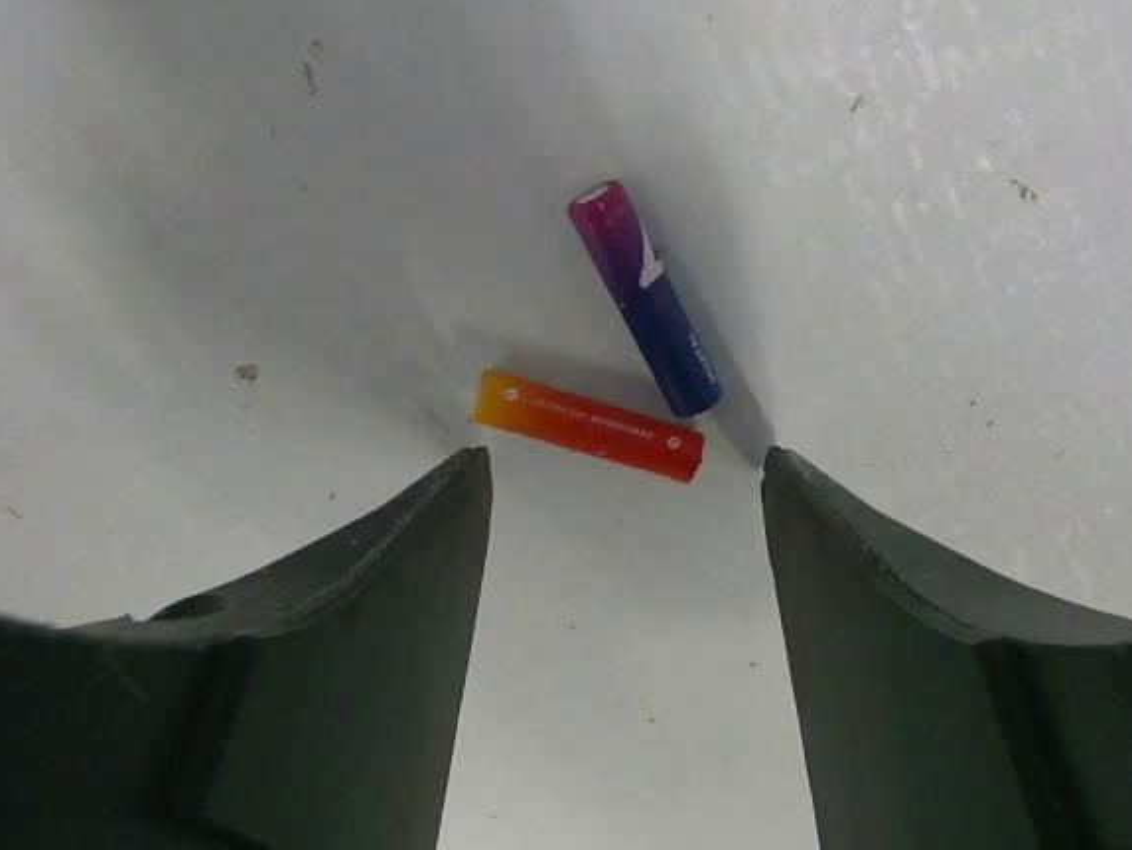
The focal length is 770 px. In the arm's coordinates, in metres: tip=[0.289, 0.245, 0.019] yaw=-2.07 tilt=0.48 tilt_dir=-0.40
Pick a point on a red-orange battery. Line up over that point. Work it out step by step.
Red-orange battery: at (515, 405)
Going straight down, the gripper lands at: (626, 469)
Error right in the picture ≈ -0.020 m
Error up in the picture ≈ 0.014 m
Picture right, in the arm's axes = (cos(yaw), sin(yaw)) = (cos(-2.07), sin(-2.07)) = (-0.479, -0.878)
Picture up, in the arm's axes = (-sin(yaw), cos(yaw)) = (0.878, -0.479)
Move = error right × picture right + error up × picture up = -0.020 × (-0.479, -0.878) + 0.014 × (0.878, -0.479) = (0.022, 0.011) m
New position = tip + move = (0.289, 0.245) + (0.022, 0.011) = (0.311, 0.256) m
Length of the move = √(0.022² + 0.011²) = 0.025 m
Lined up before the move (within 0.02 m)? 0.025 ≥ 0.02, so no
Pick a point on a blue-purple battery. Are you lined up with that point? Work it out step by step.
Blue-purple battery: at (608, 223)
Going straight down, the gripper lands at: (626, 469)
Error right in the picture ≈ -0.002 m
Error up in the picture ≈ 0.048 m
Picture right, in the arm's axes = (cos(yaw), sin(yaw)) = (cos(-2.07), sin(-2.07)) = (-0.479, -0.878)
Picture up, in the arm's axes = (-sin(yaw), cos(yaw)) = (0.878, -0.479)
Move = error right × picture right + error up × picture up = -0.002 × (-0.479, -0.878) + 0.048 × (0.878, -0.479) = (0.043, -0.021) m
New position = tip + move = (0.289, 0.245) + (0.043, -0.021) = (0.332, 0.224) m
Length of the move = √(0.043² + (-0.021)²) = 0.048 m
Lined up (within 0.02 m)? 0.048 ≥ 0.02, so no
